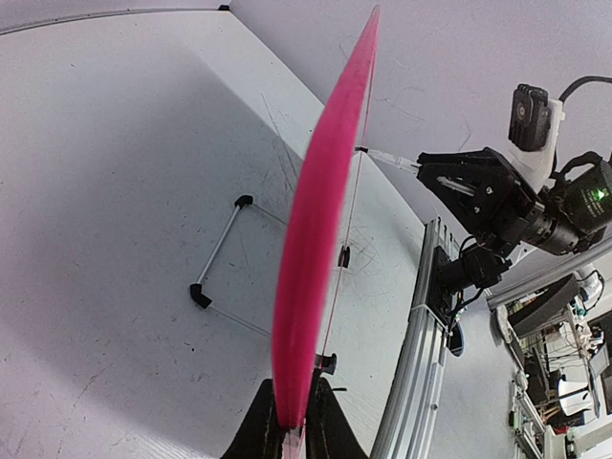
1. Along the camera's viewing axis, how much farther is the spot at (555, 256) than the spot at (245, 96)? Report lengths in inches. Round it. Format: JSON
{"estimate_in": 6}
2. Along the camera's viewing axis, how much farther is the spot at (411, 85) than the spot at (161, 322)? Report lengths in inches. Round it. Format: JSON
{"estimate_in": 15}
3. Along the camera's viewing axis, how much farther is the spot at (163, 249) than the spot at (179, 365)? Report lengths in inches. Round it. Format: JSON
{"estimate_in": 2}
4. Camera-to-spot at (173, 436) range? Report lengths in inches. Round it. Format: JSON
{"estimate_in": 8}
